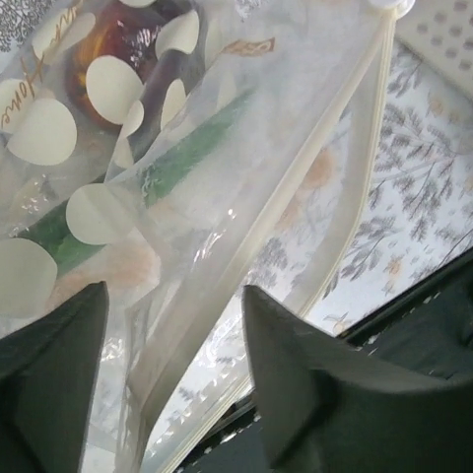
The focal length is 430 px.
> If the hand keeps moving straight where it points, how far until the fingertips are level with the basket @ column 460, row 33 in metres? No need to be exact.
Roughly 0.20 meters.
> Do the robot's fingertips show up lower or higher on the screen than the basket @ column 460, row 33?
Lower.
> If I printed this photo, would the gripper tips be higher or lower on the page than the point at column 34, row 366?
Higher.
